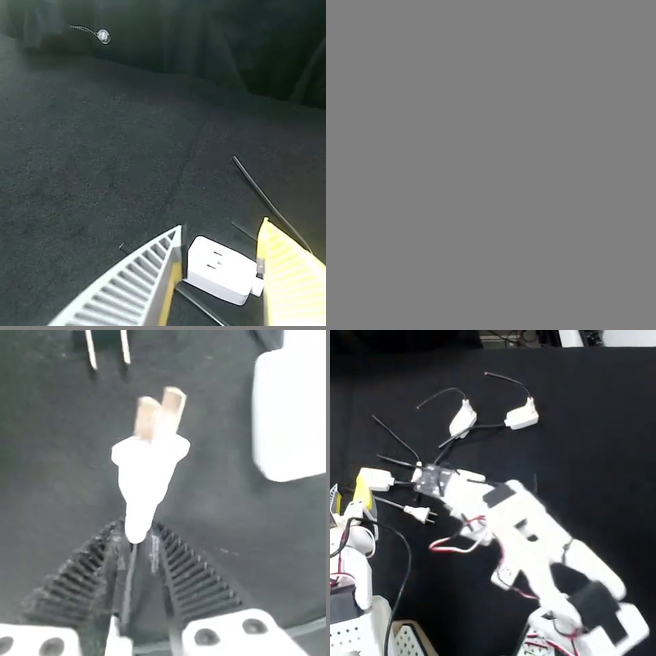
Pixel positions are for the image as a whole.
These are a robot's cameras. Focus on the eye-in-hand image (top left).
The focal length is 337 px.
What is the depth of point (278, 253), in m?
0.11
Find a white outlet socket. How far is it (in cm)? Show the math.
Pixel: (217, 271)
Endpoints: (213, 295), (234, 250)
Span in the image = √((234 - 213)² + (295 - 250)²) = 50 px
True span ≈ 3.3 cm
Distance = focal length · true span / span in the image = 337 · 3.3 / 50 = 22.2 cm
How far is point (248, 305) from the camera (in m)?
0.23
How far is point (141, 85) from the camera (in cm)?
41.5
